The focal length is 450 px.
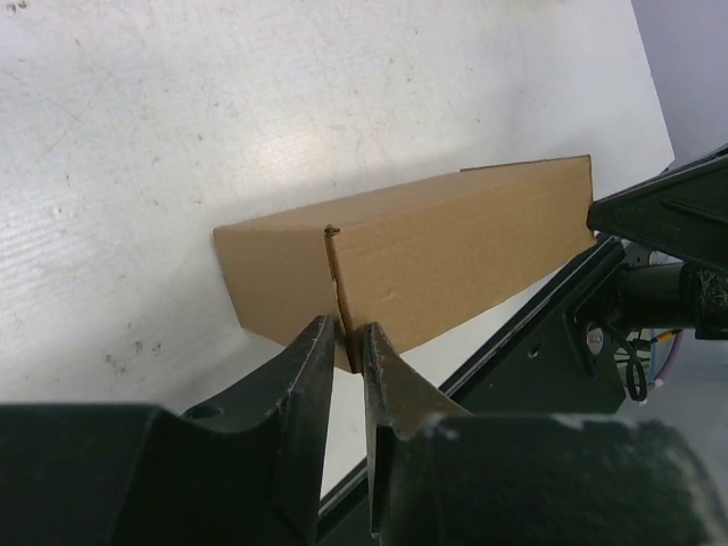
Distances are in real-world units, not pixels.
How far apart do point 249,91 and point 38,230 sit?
11.9 cm

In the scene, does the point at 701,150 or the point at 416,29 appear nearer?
the point at 416,29

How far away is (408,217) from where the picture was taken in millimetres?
156

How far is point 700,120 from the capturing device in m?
0.595

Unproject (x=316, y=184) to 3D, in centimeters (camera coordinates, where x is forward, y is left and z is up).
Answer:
(25.1, 2.5, 5.2)

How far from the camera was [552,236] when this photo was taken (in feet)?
0.715

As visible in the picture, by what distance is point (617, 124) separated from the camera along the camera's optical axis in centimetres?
48.3

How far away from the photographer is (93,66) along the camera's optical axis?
7.48 inches

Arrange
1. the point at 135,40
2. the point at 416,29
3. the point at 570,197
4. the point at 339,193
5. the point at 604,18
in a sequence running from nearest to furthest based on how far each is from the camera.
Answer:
the point at 135,40 < the point at 570,197 < the point at 339,193 < the point at 416,29 < the point at 604,18

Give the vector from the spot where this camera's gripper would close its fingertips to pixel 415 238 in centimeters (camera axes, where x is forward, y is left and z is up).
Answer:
(0.9, -2.4, 3.1)

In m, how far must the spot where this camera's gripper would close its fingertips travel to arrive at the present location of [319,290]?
0.016

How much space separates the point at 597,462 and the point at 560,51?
19.14 inches

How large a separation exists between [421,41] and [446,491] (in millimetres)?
336

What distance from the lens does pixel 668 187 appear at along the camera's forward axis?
0.722 ft

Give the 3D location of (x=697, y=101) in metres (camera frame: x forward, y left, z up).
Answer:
(0.588, -0.448, 0.235)

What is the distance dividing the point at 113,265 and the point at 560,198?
0.686ft

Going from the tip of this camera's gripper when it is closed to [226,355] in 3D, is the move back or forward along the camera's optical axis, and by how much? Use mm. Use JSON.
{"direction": "forward", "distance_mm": 65}

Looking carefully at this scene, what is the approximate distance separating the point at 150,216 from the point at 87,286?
0.040m

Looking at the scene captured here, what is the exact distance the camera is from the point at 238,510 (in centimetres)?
5.6

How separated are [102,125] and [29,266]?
66mm

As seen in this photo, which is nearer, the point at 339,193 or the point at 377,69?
the point at 339,193

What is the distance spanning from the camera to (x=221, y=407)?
7.6 centimetres

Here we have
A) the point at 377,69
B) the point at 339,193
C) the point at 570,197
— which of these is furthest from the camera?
the point at 377,69

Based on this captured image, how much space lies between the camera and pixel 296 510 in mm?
82

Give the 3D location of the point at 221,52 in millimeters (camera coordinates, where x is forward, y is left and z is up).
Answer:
(224, 71, 114)

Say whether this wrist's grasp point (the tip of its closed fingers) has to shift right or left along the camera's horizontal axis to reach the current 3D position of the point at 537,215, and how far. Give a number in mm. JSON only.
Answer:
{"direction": "right", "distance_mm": 87}

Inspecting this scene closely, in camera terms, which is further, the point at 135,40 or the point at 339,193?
the point at 339,193
